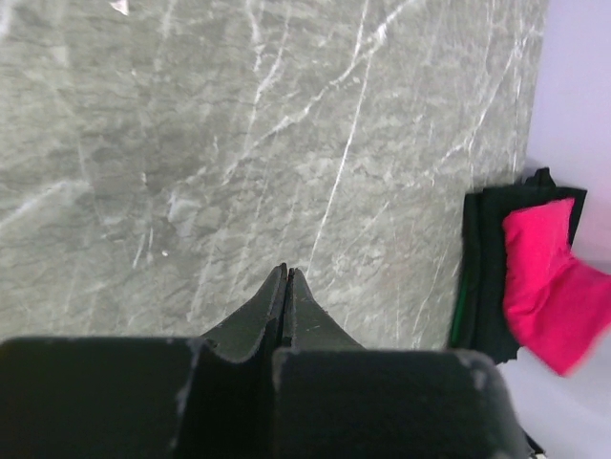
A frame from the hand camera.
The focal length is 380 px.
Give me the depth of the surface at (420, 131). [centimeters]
42.3 centimeters

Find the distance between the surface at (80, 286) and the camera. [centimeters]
24.1 centimeters

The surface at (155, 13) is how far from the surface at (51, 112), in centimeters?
8.9 centimeters

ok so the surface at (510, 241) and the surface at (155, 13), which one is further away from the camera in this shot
The surface at (510, 241)

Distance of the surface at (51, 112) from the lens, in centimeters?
21.2 centimeters

